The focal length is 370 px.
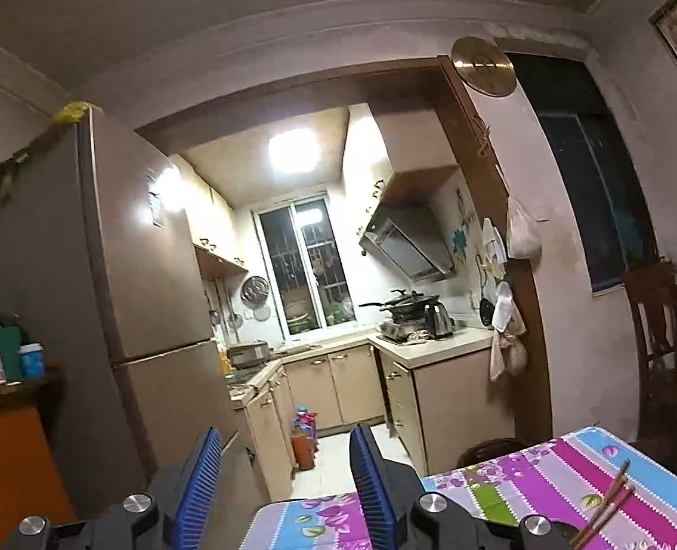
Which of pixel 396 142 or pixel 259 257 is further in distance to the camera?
pixel 259 257

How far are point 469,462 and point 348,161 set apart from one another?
2.301 metres

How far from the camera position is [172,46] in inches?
57.96

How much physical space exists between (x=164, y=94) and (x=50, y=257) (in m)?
1.095

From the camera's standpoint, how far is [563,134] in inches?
64.10

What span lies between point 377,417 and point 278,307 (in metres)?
1.445

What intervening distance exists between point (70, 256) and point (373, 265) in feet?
10.138

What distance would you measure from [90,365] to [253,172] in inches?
97.72

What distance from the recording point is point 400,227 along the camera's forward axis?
7.824 ft

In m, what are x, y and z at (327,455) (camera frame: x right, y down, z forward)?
(-0.055, 1.380, 2.595)

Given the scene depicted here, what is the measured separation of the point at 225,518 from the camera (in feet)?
2.853

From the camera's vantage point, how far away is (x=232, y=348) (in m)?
2.912

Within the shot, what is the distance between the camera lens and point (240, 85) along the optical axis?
1.477m

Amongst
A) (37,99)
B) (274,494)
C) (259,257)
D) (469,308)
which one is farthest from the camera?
(259,257)

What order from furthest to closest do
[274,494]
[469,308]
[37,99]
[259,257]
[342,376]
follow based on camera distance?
[259,257] → [342,376] → [469,308] → [274,494] → [37,99]

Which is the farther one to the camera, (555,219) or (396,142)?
(396,142)

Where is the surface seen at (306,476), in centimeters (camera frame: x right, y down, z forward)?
(-19.0, 138.7, 227.2)

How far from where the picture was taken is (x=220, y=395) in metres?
1.148

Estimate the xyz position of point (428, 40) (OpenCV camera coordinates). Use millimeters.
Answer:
(493, -1195, 1551)

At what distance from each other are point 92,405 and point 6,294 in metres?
0.457

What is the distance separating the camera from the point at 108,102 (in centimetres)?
144.0

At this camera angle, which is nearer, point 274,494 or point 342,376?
point 274,494

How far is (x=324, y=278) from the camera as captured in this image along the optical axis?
3733 millimetres
